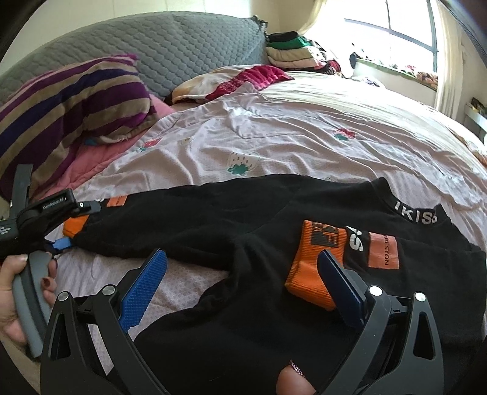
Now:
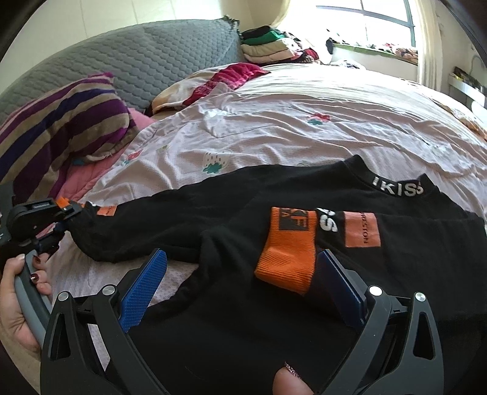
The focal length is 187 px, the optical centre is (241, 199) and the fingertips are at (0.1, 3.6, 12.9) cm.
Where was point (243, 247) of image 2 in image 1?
[274, 257]
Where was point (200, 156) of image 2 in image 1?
[225, 155]
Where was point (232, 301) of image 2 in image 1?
[261, 314]
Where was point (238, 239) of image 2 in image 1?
[268, 249]
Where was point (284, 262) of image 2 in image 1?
[315, 278]
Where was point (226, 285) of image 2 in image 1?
[256, 297]
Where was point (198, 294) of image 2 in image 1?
[226, 304]
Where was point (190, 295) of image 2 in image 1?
[218, 305]
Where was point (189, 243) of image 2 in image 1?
[216, 248]
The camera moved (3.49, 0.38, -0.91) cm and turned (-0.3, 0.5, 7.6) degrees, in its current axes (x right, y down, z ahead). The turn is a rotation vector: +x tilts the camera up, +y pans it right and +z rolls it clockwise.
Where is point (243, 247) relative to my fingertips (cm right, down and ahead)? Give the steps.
Match in image 1: (274, 257)
Lens distortion: small
With the camera's turn undone = (274, 257) rotated by (0.3, -0.5, -7.6) degrees = (280, 251)
Disparity in x = 280 - 243 = 37 px
Pixels from centre = 280 - 241 = 39 px
Depth = (focal length × move right - pixels from centre × move ahead) / disparity = (187 × 3.49 - 39 × (-0.91)) / 37 = (652.63 - (-35.49)) / 37 = 688.12 / 37 = 18.6 cm
Right of the camera = (x - centre x) × depth / focal length = (243 - 241) × 18.6 / 187 = 0.2 cm
Down from the camera = (y - centre y) × depth / focal length = (247 - 199) × 18.6 / 187 = 4.8 cm
From the fingertips = (right, down, depth) - fingertips = (0.2, 4.8, 18.6) - (0.1, 3.6, 12.9) = (0.1, 1.2, 5.7) cm
Between the fingers? no
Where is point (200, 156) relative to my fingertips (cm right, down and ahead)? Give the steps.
Match in image 1: (225, 155)
Lens distortion: small
With the camera's turn undone = (225, 155) rotated by (0.3, -0.5, -7.6) degrees = (218, 157)
Disparity in x = 218 - 200 = 18 px
Pixels from centre = 218 - 241 = -23 px
Depth = (focal length × move right - pixels from centre × move ahead) / disparity = (187 × 3.49 - (-23) × (-0.91)) / 18 = (652.63 - 20.93) / 18 = 631.7 / 18 = 35.1 cm
Right of the camera ≈ -8.0 cm
Down from the camera ≈ -8.3 cm
From the fingertips = (right, down, depth) - fingertips = (-8.0, -8.3, 35.1) - (0.1, 3.6, 12.9) = (-8.1, -11.9, 22.2) cm
Between the fingers? no
